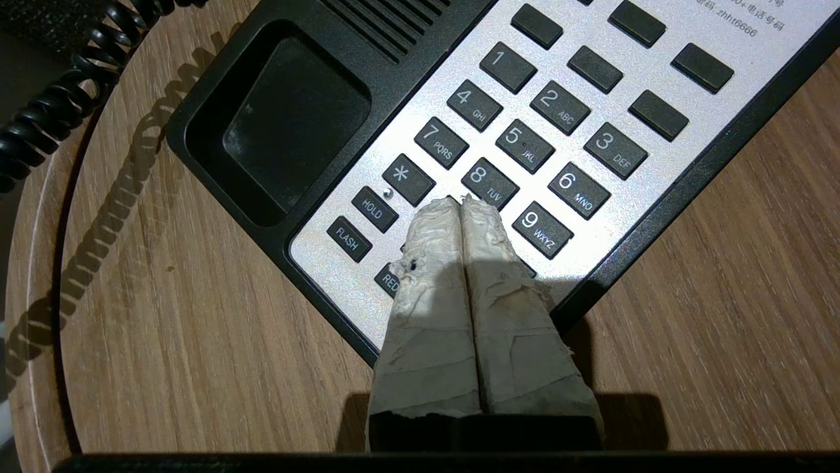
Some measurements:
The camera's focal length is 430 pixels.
The physical length of the keys comes to roughly 0.015m.
Looking through the camera, the keys is about 0.123m away.
